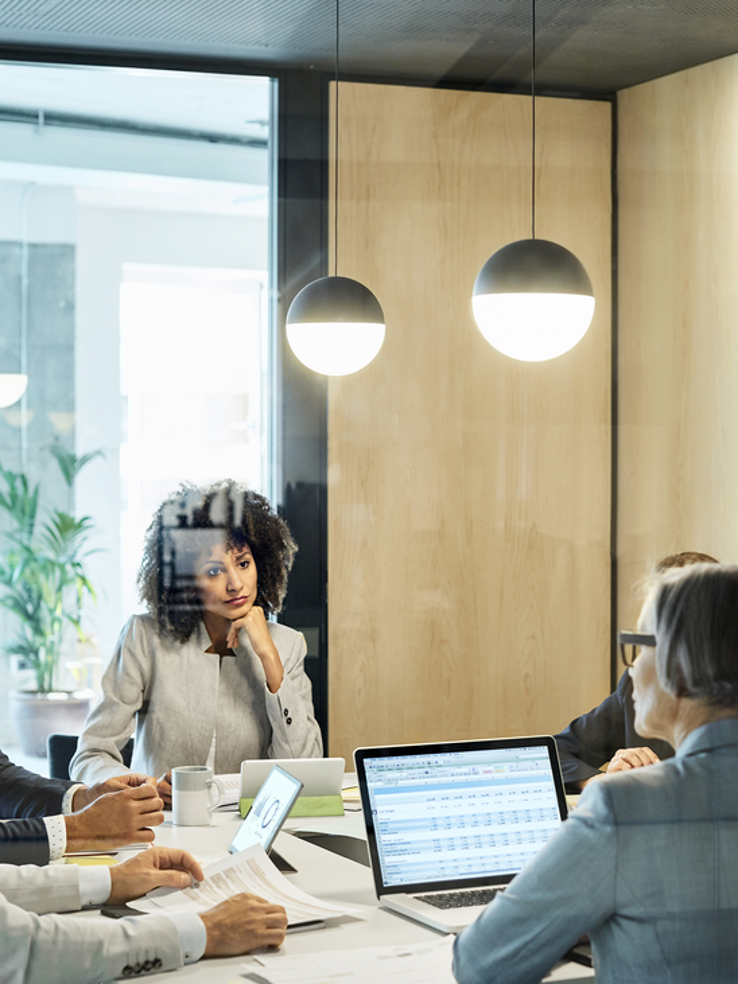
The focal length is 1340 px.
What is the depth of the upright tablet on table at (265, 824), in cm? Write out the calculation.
Edge pixels: (277, 765), (294, 871)
Actual size ≈ 19.3 cm
Size in pixels = √((294 - 277)² + (871 - 765)²) = 107 px
Distance from the camera = focal length · actual size / size in pixels = 1340 · 19.3 / 107 = 241.7 cm
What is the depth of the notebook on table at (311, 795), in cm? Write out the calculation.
Edge pixels: (240, 789), (341, 786)
Actual size ≈ 21.4 cm
Size in pixels = √((341 - 240)² + (789 - 786)²) = 101 px
Distance from the camera = focal length · actual size / size in pixels = 1340 · 21.4 / 101 = 283.9 cm
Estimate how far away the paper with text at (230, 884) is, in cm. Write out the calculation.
Edge pixels: (143, 896), (364, 916)
Actual size ≈ 36.1 cm
Size in pixels = √((364 - 143)² + (916 - 896)²) = 222 px
Distance from the camera = focal length · actual size / size in pixels = 1340 · 36.1 / 222 = 217.9 cm
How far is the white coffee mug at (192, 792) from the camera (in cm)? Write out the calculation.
Edge pixels: (195, 765), (195, 826)
Actual size ≈ 12.1 cm
Size in pixels = 826 - 765 = 61 px
Distance from the camera = focal length · actual size / size in pixels = 1340 · 12.1 / 61 = 265.8 cm
